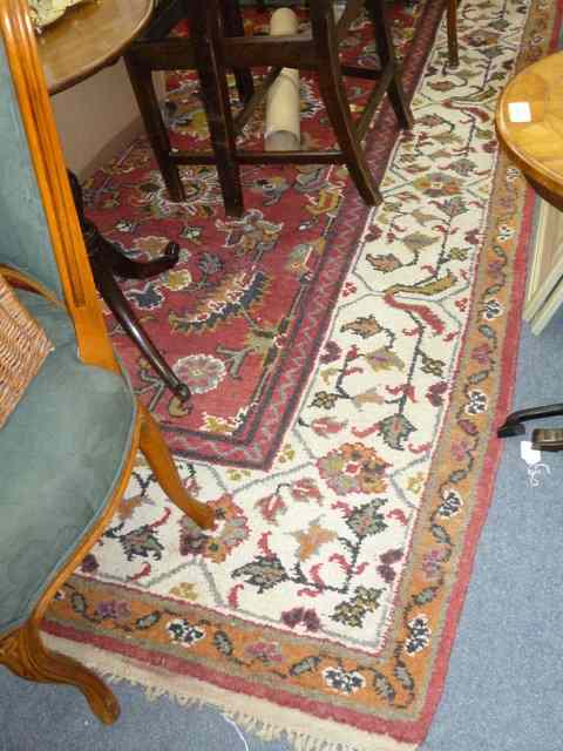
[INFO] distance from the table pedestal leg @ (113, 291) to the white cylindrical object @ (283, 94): 88 cm.
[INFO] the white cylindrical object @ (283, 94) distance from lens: 242 cm.
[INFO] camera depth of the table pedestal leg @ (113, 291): 184 cm.
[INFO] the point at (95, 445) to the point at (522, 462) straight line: 81 cm.
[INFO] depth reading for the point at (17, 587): 124 cm.
